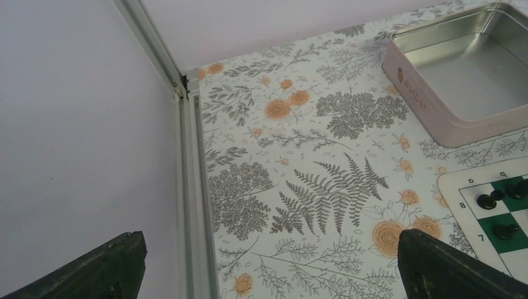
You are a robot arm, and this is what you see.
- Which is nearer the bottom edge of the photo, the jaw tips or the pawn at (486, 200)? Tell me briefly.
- The jaw tips are nearer the bottom of the photo than the pawn at (486, 200).
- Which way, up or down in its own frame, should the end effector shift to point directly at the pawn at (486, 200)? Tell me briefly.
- Move down.
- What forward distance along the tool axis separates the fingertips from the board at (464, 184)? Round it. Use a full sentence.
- The board at (464, 184) lies ahead of the gripper tips, along the gripper axis, by 20 centimeters.
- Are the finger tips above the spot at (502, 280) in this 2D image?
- Yes.
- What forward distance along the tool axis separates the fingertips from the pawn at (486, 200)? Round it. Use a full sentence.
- The pawn at (486, 200) lies ahead of the gripper tips, along the gripper axis, by 18 centimeters.
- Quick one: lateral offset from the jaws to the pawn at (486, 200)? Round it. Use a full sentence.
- Relative to the jaws, the side-to-side position of the pawn at (486, 200) is 24 centimeters to the right.
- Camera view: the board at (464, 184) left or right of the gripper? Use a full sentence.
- For alignment with the board at (464, 184), the direction of travel is right.
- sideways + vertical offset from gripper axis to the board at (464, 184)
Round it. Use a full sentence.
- The gripper should go 23 centimeters to the right and 10 centimeters down.
